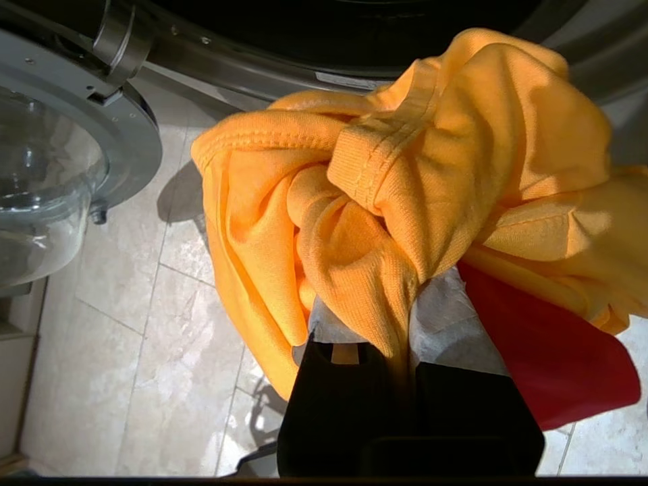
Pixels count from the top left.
- 3D dist the spot at 92,465 to the spot at 171,33: 1.30 metres
- 3D dist the spot at 92,115 to the spot at 289,65: 0.25 metres
- 3D dist the spot at 148,142 to the spot at 394,50: 0.37 metres
- the spot at 148,142 camera distance: 0.63 metres
- sensor-to-spot at 92,115 distance: 0.54 metres
- closer to camera (the spot at 171,33 vs the spot at 394,50): the spot at 394,50
